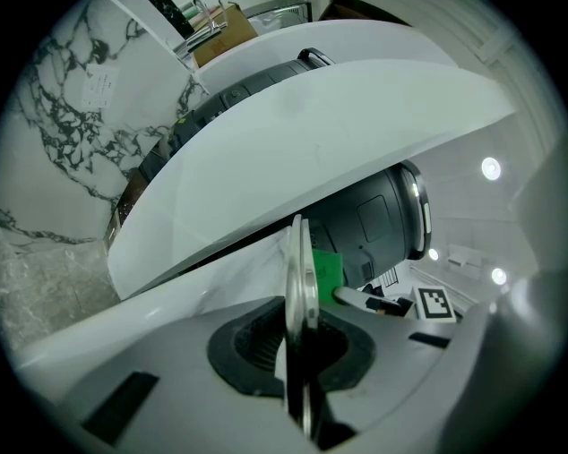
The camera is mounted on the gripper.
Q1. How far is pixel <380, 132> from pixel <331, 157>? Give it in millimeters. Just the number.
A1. 93

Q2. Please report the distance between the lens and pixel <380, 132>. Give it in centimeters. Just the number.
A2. 15.4

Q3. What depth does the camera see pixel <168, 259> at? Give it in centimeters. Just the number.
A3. 21.3

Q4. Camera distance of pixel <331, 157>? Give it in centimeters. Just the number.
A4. 17.0

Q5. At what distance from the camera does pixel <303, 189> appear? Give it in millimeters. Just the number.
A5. 181

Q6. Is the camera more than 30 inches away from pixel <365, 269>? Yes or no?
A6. no

